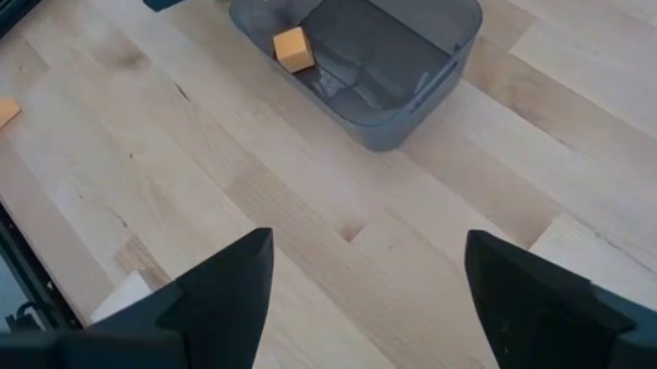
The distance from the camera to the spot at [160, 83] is 18.4 in.
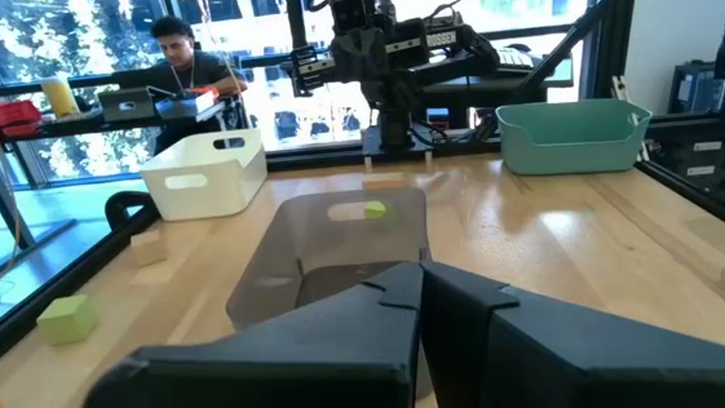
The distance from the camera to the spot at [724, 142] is 27.7 in.
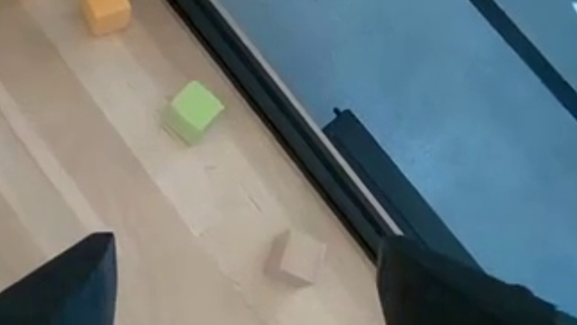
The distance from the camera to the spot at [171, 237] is 16.0 in.
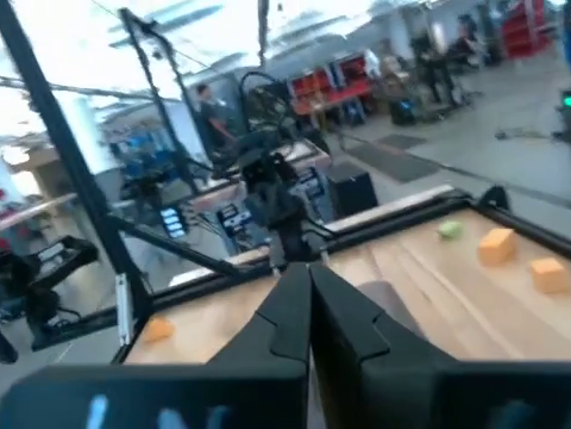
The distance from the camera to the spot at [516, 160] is 136.3 in.
